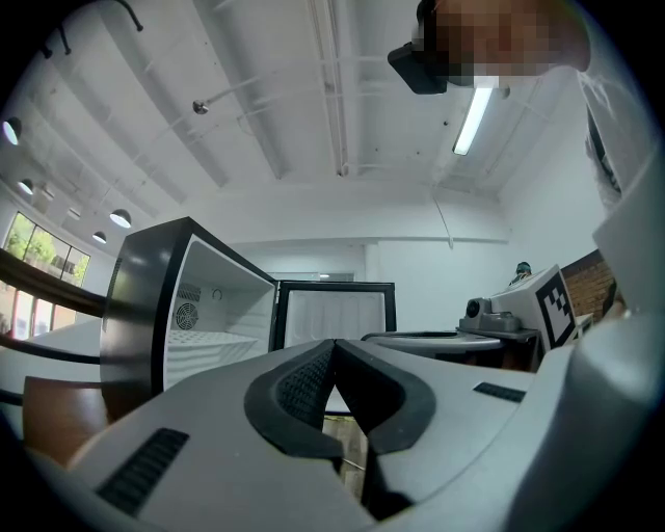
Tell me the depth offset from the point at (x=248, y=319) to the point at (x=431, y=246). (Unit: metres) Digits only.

1.82

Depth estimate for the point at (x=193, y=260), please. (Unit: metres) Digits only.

0.32

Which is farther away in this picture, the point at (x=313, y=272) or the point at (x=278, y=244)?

point at (x=313, y=272)

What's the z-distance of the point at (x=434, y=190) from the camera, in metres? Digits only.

2.73

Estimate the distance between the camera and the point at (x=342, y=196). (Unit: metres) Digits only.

2.73

